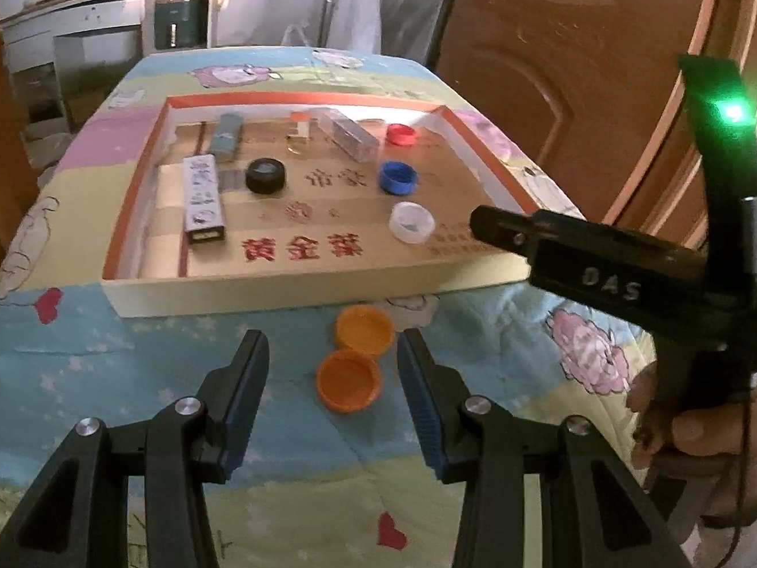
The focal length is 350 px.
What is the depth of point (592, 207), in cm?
53.8
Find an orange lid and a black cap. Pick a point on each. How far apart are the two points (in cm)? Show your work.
Orange lid: at (347, 375), depth: about 16.0 cm
Black cap: at (264, 176), depth: about 24.3 cm
Gap across the image: about 12.5 cm
Depth gap = 24.3 - 16.0 = 8.3 cm
Distance = sqrt(gap across the image^2 + depth gap^2) = sqrt(12.5^2 + 8.3^2) = 15.0 cm
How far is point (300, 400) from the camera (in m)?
0.16
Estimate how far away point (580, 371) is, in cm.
18.3
